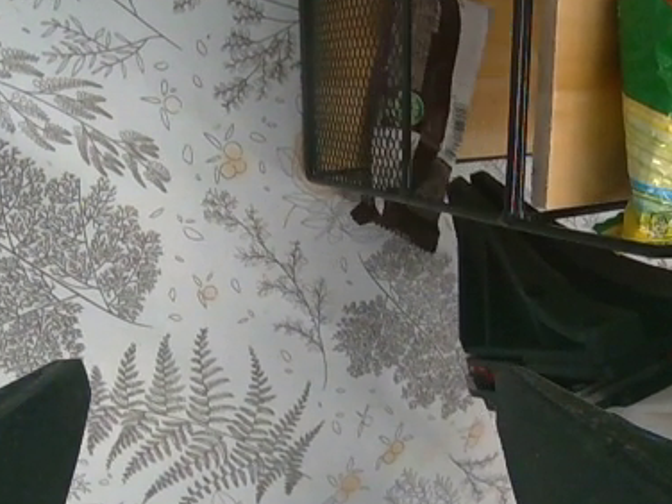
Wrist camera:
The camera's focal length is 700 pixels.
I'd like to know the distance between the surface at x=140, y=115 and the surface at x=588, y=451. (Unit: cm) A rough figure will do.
About 27 cm
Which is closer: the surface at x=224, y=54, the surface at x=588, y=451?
The surface at x=588, y=451
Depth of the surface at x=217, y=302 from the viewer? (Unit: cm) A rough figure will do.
About 36 cm
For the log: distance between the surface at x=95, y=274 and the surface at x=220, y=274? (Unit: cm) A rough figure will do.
About 6 cm
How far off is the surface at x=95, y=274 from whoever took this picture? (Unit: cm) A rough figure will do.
About 33 cm
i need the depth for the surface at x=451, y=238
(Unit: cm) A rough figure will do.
About 42 cm
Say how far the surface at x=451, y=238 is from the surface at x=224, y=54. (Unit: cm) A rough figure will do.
About 17 cm
